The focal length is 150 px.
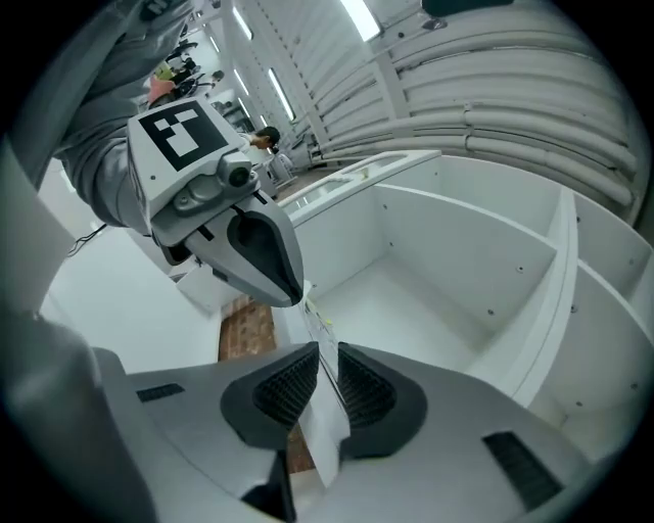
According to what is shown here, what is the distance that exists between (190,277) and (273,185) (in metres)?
2.29

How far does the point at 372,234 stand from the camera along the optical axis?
0.44 m

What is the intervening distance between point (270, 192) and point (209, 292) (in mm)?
2256

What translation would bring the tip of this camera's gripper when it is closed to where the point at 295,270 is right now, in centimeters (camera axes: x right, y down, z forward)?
(-2.2, -4.9, 3.5)

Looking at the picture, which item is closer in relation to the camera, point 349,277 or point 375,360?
point 375,360

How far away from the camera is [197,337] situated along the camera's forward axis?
458 mm

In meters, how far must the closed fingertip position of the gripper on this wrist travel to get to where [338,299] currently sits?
0.36

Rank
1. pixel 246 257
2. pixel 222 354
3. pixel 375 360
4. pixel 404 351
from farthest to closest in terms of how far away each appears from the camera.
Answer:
pixel 222 354
pixel 404 351
pixel 246 257
pixel 375 360

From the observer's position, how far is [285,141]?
386.7cm

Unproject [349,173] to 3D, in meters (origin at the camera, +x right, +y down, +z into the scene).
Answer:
(0.088, -0.352, 0.531)

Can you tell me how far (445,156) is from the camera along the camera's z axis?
37.6 centimetres

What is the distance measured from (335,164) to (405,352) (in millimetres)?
3008

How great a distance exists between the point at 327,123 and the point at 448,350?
3.44 meters

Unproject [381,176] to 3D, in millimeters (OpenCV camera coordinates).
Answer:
(145, -237, 362)

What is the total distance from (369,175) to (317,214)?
0.19 meters

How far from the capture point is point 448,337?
0.879 ft

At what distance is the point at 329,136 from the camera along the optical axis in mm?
2481

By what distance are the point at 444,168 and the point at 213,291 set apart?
1058 millimetres

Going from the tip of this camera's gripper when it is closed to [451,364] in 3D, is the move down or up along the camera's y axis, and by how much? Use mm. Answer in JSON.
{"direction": "down", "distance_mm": 148}

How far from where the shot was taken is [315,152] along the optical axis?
2568 millimetres

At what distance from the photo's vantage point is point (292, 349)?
3.78 inches

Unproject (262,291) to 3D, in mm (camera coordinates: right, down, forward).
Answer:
(-50, 20, 112)

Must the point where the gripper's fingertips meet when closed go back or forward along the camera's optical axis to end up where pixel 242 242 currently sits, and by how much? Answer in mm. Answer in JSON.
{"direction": "forward", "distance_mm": 29}

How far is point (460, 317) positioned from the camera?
11.03 inches

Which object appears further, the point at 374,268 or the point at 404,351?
the point at 374,268

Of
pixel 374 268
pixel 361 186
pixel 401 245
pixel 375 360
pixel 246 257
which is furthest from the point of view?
pixel 374 268

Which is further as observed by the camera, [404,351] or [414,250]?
[414,250]
